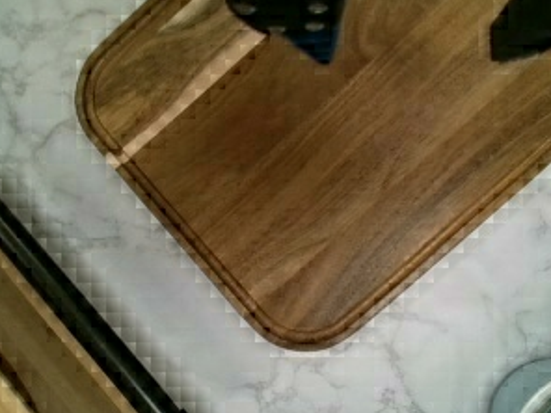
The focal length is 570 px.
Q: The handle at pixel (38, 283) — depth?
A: About 15.4 in from the camera.
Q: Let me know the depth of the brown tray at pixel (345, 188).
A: Roughly 17.6 in.
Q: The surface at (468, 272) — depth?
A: Depth: 17.6 in.
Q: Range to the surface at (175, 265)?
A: I'd say 18.6 in.
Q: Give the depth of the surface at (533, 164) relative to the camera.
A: About 17.0 in from the camera.
